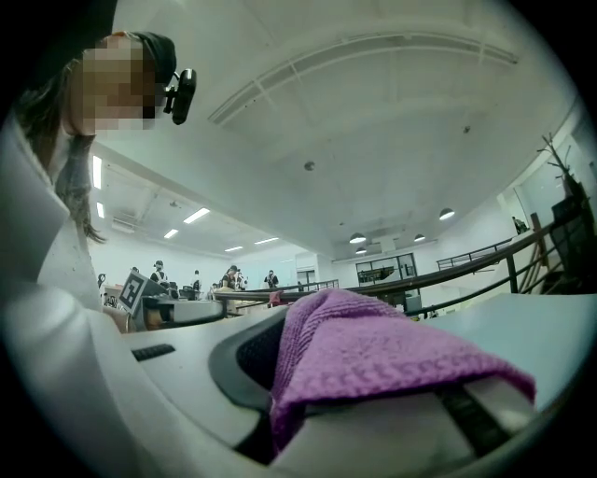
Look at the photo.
**Question:** Which is further off, the point at (261, 137) or the point at (349, 193)?
[1] the point at (349, 193)
[2] the point at (261, 137)
**Answer:** 1

**Question:** Which is further off, the point at (261, 161) or the point at (251, 140)?
[1] the point at (251, 140)
[2] the point at (261, 161)
**Answer:** 2

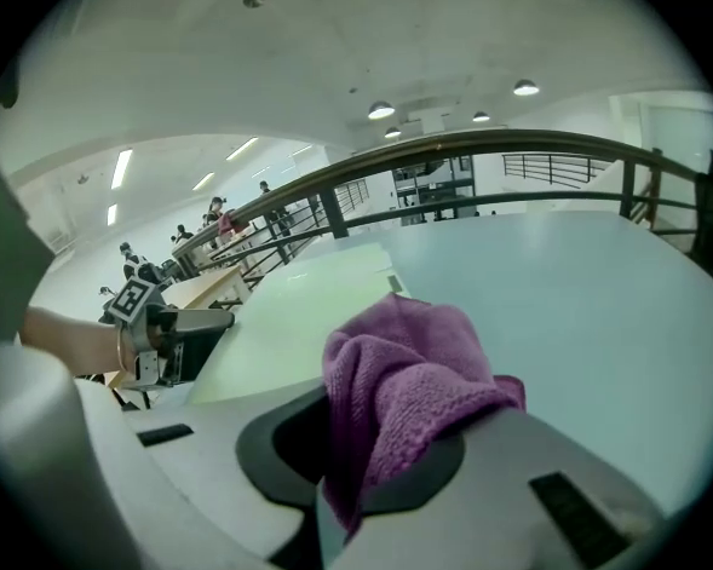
**Question:** Which is further off, the point at (432, 122) or the point at (341, 176)?
[1] the point at (341, 176)
[2] the point at (432, 122)
**Answer:** 2

**Question:** Which is further off, the point at (380, 364) or the point at (311, 190)?
[1] the point at (311, 190)
[2] the point at (380, 364)
**Answer:** 1

